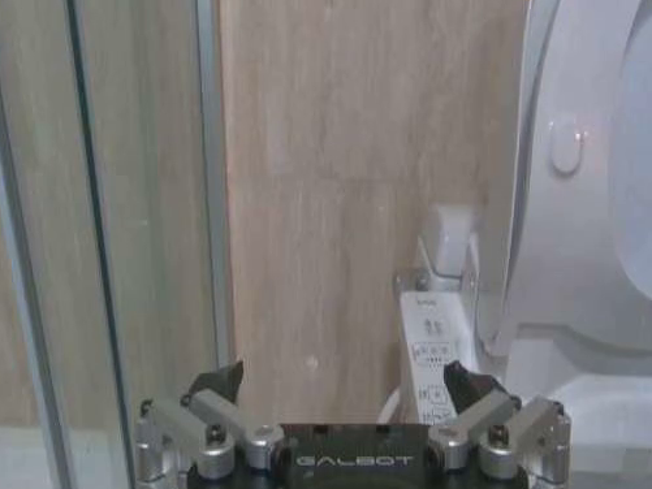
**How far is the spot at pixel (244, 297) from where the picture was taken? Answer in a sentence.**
The estimated depth of the spot at pixel (244, 297) from the camera is 30.9 in.

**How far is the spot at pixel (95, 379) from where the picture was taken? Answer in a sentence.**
The estimated depth of the spot at pixel (95, 379) from the camera is 14.5 in.

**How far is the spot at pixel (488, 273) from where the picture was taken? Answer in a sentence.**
The estimated depth of the spot at pixel (488, 273) from the camera is 18.9 in.

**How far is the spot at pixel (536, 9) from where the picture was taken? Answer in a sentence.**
The estimated depth of the spot at pixel (536, 9) from the camera is 16.9 in.

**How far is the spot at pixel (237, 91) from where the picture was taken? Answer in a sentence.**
The estimated depth of the spot at pixel (237, 91) from the camera is 28.6 in.

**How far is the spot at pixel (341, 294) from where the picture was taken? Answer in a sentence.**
The estimated depth of the spot at pixel (341, 294) from the camera is 31.0 in.

